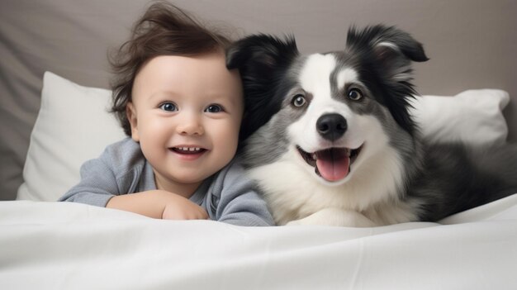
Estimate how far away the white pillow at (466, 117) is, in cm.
90.4
